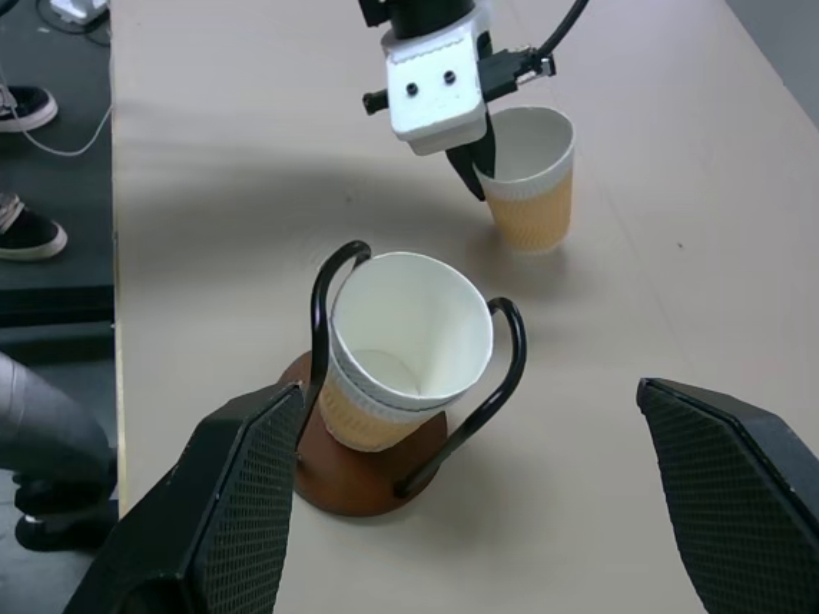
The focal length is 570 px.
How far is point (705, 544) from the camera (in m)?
0.082
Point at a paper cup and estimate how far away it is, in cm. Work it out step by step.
Position in the image: (529, 188)
Edges: (521, 251), (528, 106)
Size in pixels = √((528 - 521)² + (251 - 106)²) = 145 px
Actual size ≈ 10.3 cm
Distance = focal length × actual size / size in pixels = 570 × 10.3 / 145 = 40.5 cm
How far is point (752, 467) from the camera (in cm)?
7.1
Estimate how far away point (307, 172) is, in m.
0.418
